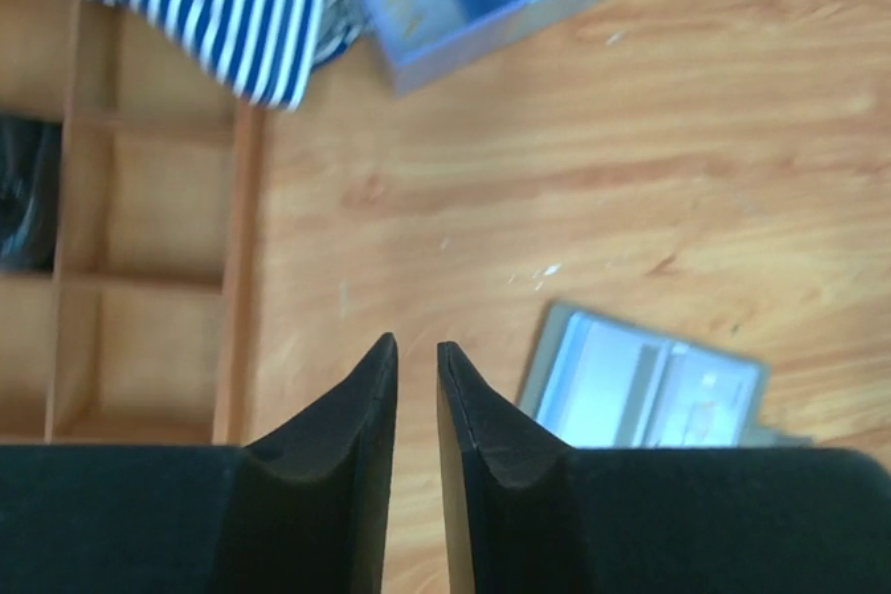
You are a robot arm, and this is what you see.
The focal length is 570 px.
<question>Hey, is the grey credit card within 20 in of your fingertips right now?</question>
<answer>yes</answer>
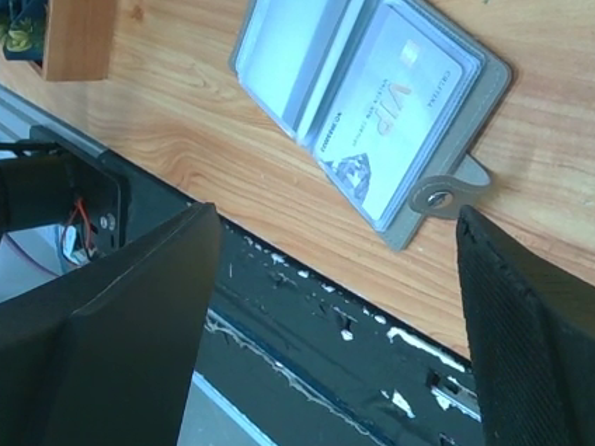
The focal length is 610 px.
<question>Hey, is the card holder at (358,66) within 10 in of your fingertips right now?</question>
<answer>yes</answer>
